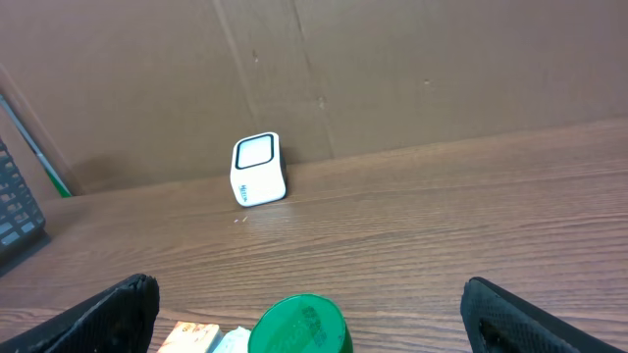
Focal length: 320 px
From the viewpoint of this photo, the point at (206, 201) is 63.0 cm away.
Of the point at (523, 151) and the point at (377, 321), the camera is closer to the point at (377, 321).
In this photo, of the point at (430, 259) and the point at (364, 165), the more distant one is the point at (364, 165).
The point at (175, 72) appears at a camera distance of 65.7 cm.
